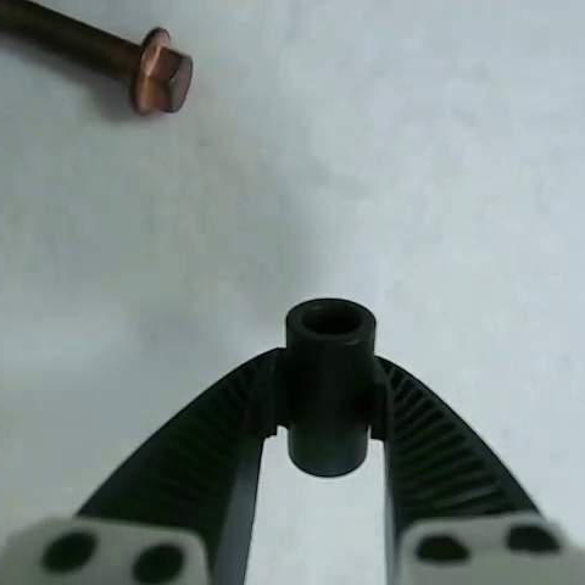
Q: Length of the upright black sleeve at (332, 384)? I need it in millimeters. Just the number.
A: 41
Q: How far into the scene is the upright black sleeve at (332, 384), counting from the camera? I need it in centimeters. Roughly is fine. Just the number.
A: 11
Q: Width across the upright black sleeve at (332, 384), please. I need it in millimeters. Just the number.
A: 21
